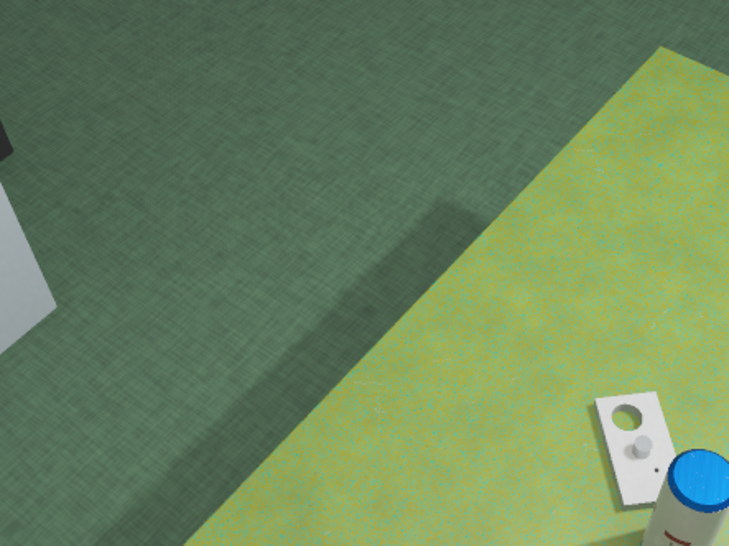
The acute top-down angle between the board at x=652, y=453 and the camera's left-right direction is 84°.
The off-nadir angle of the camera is 39°.
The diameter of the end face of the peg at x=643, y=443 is 0.6 in.
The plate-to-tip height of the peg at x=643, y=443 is 0.6 in.
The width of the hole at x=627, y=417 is 1.1 in.
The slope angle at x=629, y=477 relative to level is 0°.
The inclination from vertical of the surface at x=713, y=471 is 90°.
